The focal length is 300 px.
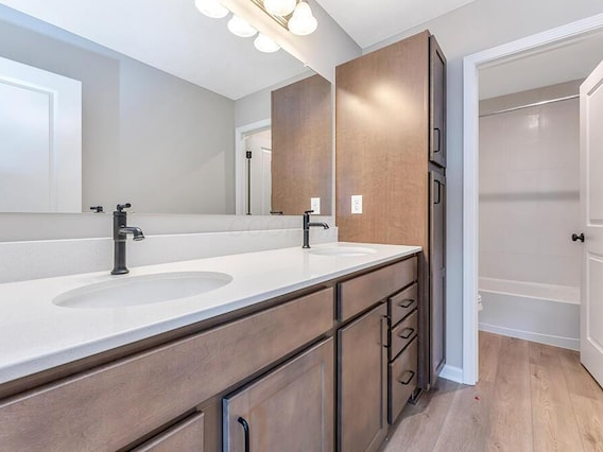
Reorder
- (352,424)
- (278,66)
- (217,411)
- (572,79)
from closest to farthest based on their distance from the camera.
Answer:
(217,411), (352,424), (278,66), (572,79)

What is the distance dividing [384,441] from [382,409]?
0.27 meters

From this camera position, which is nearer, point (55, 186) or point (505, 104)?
point (55, 186)

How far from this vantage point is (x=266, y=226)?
5.07 feet

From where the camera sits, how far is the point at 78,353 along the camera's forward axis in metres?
0.38

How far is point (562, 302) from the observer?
2328 mm

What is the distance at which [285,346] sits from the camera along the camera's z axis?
2.35 ft

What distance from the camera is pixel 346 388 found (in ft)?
3.12

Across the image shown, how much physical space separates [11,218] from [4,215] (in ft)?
0.04

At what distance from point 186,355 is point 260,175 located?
3.69 ft

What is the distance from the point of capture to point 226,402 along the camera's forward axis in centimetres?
56

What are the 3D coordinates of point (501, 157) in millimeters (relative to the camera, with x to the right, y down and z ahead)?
(2113, -724, 3187)

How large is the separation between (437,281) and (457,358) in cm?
54

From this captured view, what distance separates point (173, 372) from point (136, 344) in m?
0.08

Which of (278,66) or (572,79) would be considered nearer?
(278,66)

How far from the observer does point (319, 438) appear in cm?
83

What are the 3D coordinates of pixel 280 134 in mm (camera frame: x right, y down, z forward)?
(-119, -517, 1663)

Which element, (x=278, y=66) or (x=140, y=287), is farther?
(x=278, y=66)

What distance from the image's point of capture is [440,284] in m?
1.79

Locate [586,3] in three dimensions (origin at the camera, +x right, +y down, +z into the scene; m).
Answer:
(1.42, -1.11, 1.51)

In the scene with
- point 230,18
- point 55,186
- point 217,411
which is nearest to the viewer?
point 217,411

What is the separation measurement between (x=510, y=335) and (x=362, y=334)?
7.10 feet

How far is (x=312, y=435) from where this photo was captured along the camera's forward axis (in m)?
0.81
